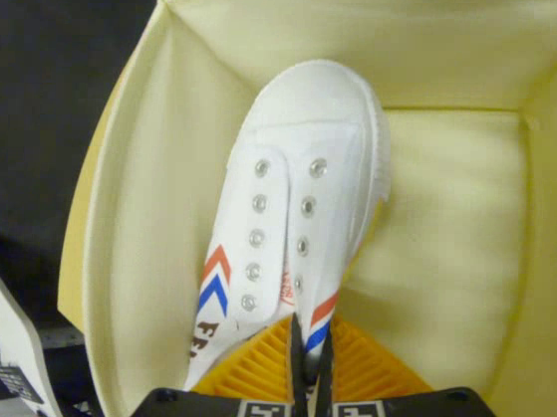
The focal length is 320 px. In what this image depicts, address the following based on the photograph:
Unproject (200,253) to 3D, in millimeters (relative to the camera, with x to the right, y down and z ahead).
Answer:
(-40, 27, 161)

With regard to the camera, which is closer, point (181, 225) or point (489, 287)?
point (181, 225)

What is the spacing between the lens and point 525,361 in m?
0.132

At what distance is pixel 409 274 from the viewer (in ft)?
0.631

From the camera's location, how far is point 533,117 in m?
0.158

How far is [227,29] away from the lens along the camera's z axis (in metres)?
0.128

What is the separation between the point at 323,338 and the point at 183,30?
168mm

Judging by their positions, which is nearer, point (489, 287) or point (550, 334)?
point (550, 334)

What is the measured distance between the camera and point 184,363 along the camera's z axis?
0.148m

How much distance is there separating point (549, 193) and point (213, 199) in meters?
0.197

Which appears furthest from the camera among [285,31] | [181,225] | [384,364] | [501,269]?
[501,269]

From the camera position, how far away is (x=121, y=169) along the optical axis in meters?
0.112

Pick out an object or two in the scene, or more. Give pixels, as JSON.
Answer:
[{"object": "white shoe", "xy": [297, 200]}]

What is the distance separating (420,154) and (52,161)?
2.527ft

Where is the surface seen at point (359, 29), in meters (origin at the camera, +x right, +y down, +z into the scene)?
(0.033, -0.089, 0.116)

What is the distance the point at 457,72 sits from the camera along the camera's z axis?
13.8 centimetres

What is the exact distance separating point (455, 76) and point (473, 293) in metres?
0.156

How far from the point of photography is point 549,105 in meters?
0.129
